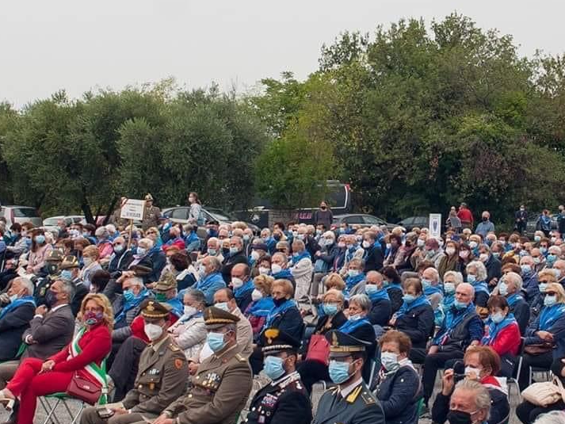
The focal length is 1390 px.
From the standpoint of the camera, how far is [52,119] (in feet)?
157

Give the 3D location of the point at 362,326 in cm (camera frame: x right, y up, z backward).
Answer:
(77, -110, -1344)

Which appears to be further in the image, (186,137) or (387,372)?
(186,137)

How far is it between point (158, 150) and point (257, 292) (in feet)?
96.8

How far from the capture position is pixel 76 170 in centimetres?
4693

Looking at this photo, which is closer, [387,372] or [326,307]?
[387,372]

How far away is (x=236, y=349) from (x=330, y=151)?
39.7m

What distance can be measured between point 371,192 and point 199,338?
3743 cm

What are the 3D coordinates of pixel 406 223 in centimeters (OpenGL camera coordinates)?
(354, -32, -3949)

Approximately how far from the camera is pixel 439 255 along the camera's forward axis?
2485cm

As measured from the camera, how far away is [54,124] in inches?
1870

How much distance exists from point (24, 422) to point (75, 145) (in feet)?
115

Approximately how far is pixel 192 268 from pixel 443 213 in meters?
30.2

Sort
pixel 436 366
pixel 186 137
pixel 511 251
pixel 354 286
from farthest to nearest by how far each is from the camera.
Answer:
pixel 186 137, pixel 511 251, pixel 354 286, pixel 436 366

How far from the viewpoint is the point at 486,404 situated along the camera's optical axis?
704 cm

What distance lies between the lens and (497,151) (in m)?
48.4

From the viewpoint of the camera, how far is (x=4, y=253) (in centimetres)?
2325

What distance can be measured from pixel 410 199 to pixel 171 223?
22209 millimetres

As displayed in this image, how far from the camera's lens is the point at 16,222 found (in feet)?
116

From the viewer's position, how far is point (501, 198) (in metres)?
48.9

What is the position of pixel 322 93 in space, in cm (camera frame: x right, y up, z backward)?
(155, 462, -5437)

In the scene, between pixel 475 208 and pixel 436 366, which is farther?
pixel 475 208

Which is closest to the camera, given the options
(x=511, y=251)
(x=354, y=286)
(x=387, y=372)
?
(x=387, y=372)
